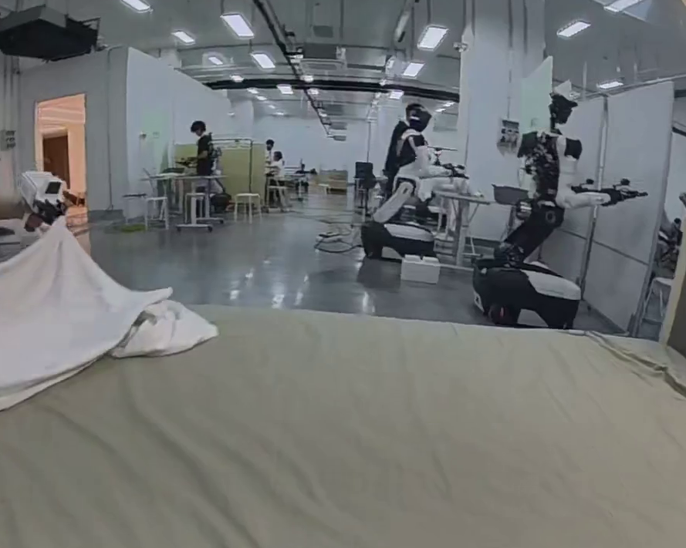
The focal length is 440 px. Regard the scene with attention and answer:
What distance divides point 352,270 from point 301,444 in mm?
3255

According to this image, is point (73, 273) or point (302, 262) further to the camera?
point (302, 262)

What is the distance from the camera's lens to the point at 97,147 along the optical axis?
19.974 ft

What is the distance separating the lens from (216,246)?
4559mm

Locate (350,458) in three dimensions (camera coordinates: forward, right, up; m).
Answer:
(0.508, 0.013, -0.227)

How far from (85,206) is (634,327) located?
727.6 cm

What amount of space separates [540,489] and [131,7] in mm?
7893

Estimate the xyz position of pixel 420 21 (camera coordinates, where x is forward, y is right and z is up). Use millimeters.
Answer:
(6442, 1320, 4151)

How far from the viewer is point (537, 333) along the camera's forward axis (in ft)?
3.527

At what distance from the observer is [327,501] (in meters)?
0.426

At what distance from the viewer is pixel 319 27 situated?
686.5 cm

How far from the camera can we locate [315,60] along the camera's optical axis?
6919 mm

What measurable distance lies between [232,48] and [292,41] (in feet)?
3.326

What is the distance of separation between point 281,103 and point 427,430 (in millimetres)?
7027

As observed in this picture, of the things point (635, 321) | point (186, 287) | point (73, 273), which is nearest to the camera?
point (73, 273)

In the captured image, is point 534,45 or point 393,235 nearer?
point 393,235

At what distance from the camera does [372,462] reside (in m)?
0.505

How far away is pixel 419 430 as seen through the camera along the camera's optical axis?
58.7 centimetres

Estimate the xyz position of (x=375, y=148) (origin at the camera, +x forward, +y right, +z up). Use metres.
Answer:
(6.642, 0.515, 1.944)

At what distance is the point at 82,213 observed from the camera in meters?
6.277

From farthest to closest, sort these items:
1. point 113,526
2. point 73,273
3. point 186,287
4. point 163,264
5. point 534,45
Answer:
point 534,45 → point 163,264 → point 186,287 → point 73,273 → point 113,526

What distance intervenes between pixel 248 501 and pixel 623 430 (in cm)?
62.7
